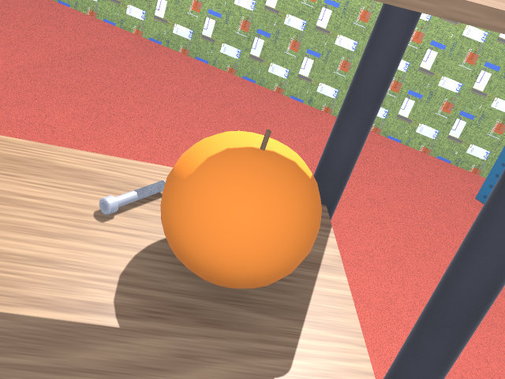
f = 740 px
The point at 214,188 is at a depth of 33.4cm.
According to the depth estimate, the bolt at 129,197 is 40.1cm from the camera.
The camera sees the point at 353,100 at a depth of 42.6cm.
